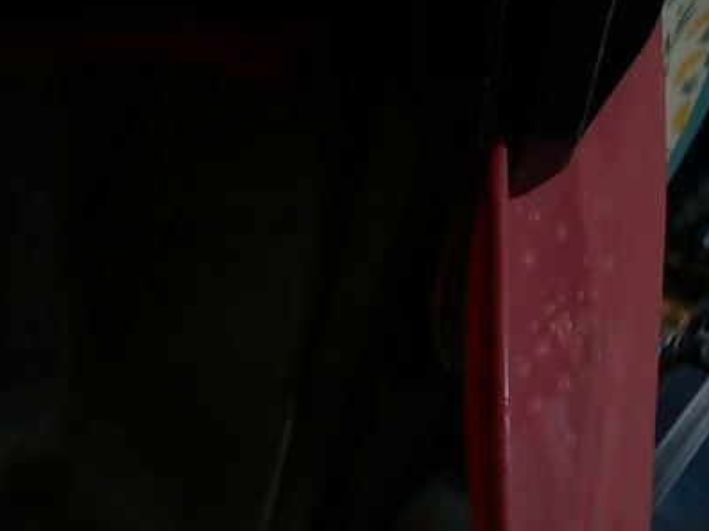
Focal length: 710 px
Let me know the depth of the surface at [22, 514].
43.3 cm or so.
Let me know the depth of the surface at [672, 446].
53.7 cm or so.
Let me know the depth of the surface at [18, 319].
42.4 cm or so.
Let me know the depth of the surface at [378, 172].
25.0 cm or so.
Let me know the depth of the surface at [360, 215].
26.3 cm or so.
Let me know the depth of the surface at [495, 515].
8.3 cm or so.
